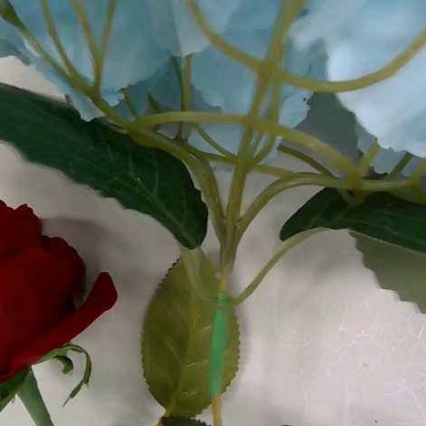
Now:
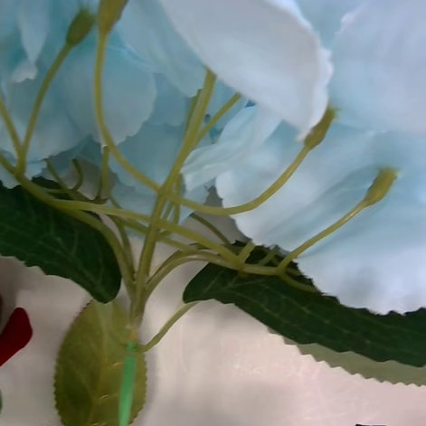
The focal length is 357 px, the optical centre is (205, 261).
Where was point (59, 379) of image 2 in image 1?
[145, 346]
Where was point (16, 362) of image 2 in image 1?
[104, 329]
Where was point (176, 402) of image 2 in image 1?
[271, 370]
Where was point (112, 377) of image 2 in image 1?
[201, 343]
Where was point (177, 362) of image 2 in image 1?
[271, 325]
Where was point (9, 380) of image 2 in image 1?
[98, 348]
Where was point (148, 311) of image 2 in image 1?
[237, 270]
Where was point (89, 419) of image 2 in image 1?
[178, 387]
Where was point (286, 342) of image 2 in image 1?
[402, 298]
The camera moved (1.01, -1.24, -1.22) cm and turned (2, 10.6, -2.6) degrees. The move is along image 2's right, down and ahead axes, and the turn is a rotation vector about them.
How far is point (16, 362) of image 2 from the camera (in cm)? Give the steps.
In image 1: (104, 329)
Lens distortion: small
With the camera's turn undone = (104, 329) rotated by (-2, -10.6, 2.6) degrees = (23, 341)
Parallax in y = 341 - 362 = -21 px
Pixels from centre = 341 - 261 = 80 px
Depth = (focal length * move down - pixels from centre * move ahead) / parallax = (357 * (-1.24) - 80 * (-1.22)) / (-21) = (-442.68 - (-97.6)) / (-21) = -345.08 / (-21) = 16.4 cm
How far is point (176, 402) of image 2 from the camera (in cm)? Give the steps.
In image 1: (271, 370)
Lens distortion: small
With the camera's turn undone = (271, 370) rotated by (-2, -10.6, 2.6) degrees = (199, 383)
Parallax in x = 199 - 176 = 23 px
Pixels from centre = 199 - 205 = -6 px
Depth = (focal length * move right - pixels from centre * move ahead) / parallax = (357 * 1.01 - (-6) * (-1.22)) / 23 = (360.57 - 7.32) / 23 = 353.25 / 23 = 15.4 cm
